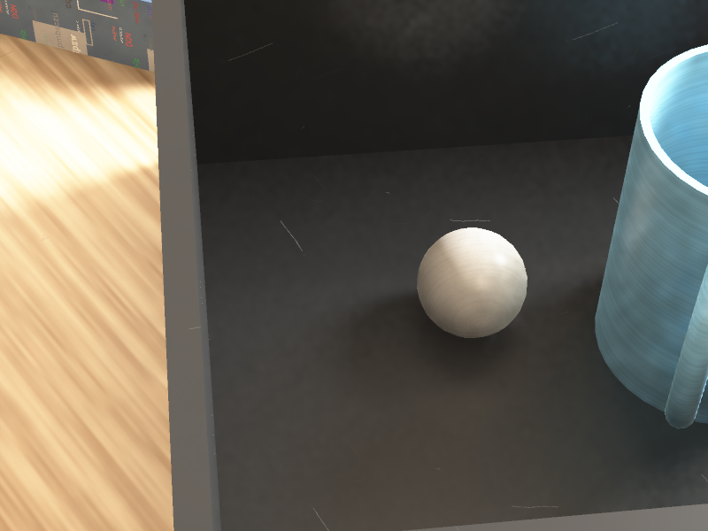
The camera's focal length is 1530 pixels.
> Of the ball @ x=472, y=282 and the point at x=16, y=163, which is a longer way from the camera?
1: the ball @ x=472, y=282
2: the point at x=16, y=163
2
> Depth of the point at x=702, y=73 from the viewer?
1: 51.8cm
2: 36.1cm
1
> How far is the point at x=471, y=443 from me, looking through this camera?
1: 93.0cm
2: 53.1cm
2
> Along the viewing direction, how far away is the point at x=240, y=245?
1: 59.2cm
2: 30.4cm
1
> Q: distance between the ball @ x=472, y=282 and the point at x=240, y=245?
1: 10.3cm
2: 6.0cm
1
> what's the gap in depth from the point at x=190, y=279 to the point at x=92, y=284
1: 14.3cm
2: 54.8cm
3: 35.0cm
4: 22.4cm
4
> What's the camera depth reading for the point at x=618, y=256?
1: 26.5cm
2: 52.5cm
2
